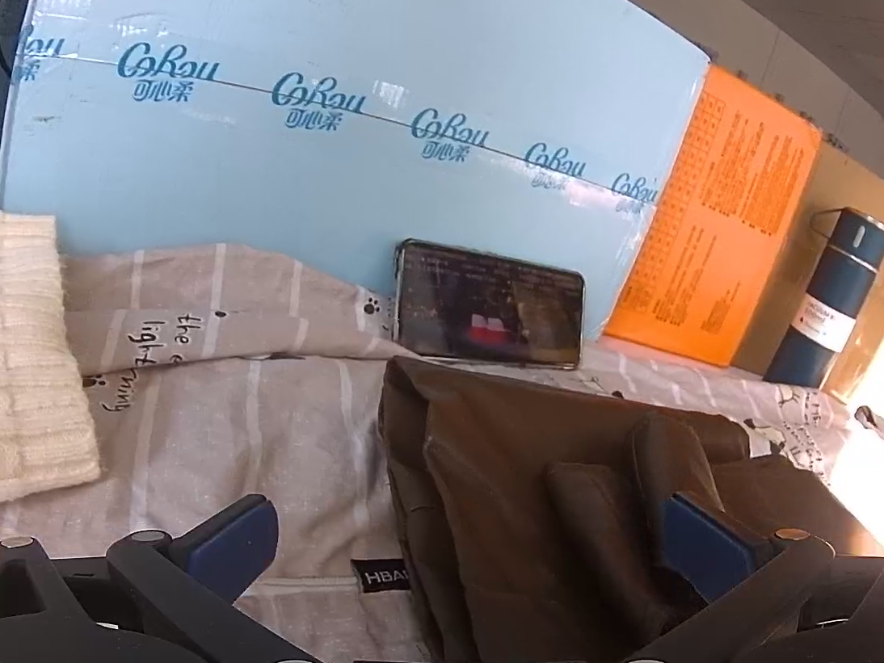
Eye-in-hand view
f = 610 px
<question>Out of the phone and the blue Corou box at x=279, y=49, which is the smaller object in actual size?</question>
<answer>the phone</answer>
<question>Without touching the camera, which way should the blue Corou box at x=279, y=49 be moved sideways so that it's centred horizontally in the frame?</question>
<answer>right</answer>
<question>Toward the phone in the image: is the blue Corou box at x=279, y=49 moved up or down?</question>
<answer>down</answer>
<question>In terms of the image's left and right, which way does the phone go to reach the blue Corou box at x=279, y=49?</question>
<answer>left</answer>
